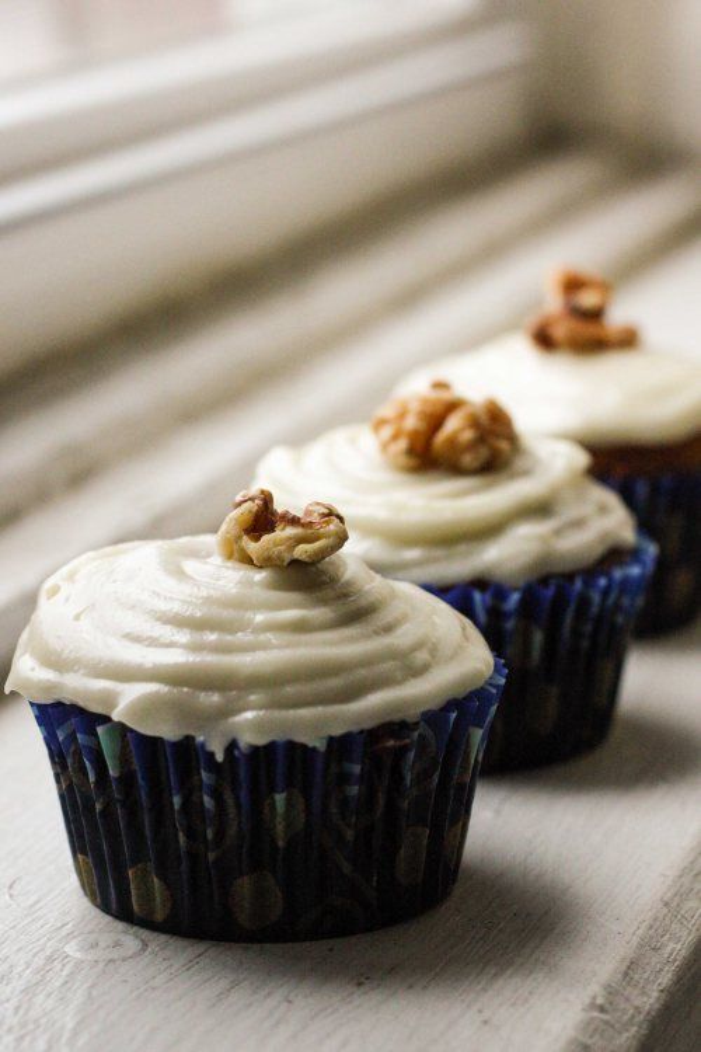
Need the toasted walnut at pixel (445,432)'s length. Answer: roughly 0.025 metres
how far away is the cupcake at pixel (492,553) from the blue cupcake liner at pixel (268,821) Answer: roughly 0.076 metres
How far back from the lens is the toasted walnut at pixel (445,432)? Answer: roughly 0.413 metres
